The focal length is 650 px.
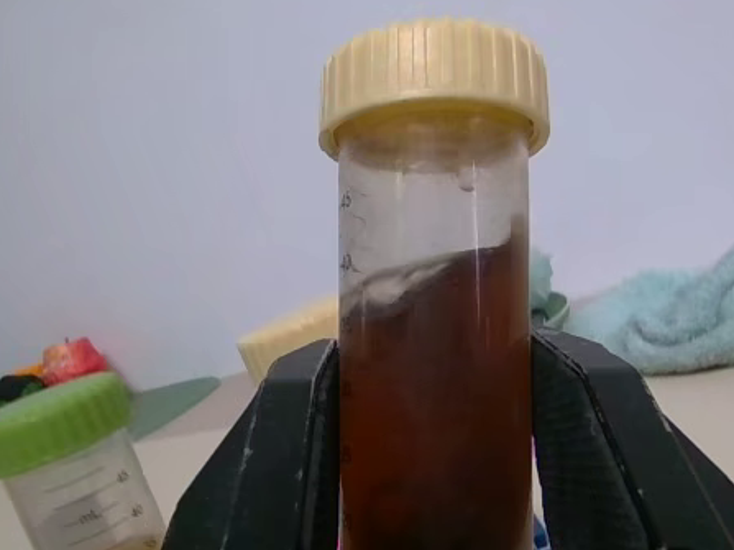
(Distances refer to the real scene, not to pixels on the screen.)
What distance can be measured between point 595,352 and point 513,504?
0.023 m

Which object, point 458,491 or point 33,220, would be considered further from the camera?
point 33,220

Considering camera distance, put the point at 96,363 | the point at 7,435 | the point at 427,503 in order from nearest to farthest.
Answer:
1. the point at 427,503
2. the point at 7,435
3. the point at 96,363

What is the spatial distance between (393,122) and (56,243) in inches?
31.37

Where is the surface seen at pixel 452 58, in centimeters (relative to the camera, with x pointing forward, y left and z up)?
(8.2, -1.1, 2.7)

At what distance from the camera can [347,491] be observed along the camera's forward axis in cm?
8.7

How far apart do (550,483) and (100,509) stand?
0.353ft

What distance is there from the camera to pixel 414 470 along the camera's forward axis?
8.1cm

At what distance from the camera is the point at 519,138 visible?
0.295ft

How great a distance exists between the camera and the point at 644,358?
0.361m

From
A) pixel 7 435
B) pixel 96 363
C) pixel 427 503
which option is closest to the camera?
pixel 427 503

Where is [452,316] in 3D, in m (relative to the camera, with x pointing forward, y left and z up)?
(0.081, -0.011, -0.005)

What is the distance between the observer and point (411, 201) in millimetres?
83

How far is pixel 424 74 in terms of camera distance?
0.082 meters

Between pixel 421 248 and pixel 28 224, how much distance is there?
2.704ft

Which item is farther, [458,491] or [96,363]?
[96,363]

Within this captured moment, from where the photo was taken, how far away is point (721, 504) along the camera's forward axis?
0.194 ft

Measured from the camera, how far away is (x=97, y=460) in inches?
5.63

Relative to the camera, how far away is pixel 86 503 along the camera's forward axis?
144 millimetres

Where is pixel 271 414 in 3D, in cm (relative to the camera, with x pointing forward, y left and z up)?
(7.3, 1.1, -1.6)

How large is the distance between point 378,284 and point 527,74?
0.034 metres

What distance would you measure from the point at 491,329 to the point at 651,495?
30mm

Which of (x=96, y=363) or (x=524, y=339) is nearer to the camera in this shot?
(x=524, y=339)
